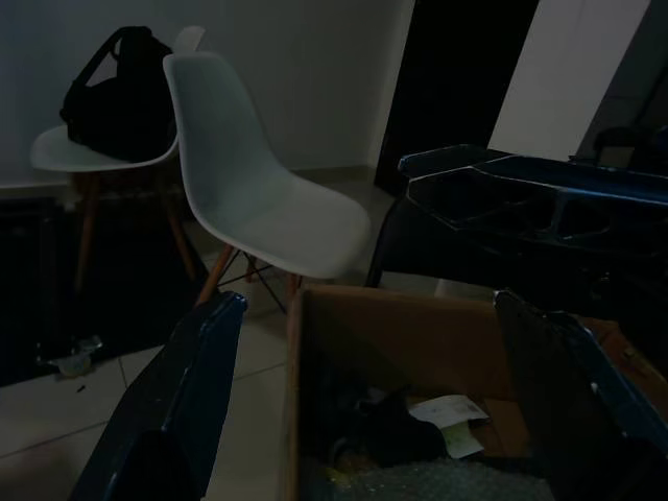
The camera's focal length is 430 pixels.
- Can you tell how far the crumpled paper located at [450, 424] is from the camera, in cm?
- 59.2 cm from the camera.
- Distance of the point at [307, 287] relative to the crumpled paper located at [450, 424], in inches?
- About 10.9 in, straight-line.
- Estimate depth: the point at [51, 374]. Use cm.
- Estimated at 100.2 cm.
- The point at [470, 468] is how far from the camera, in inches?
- The depth is 18.1 in.
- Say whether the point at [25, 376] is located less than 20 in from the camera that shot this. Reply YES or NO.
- NO
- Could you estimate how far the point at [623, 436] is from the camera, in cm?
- 6.5 cm or so.
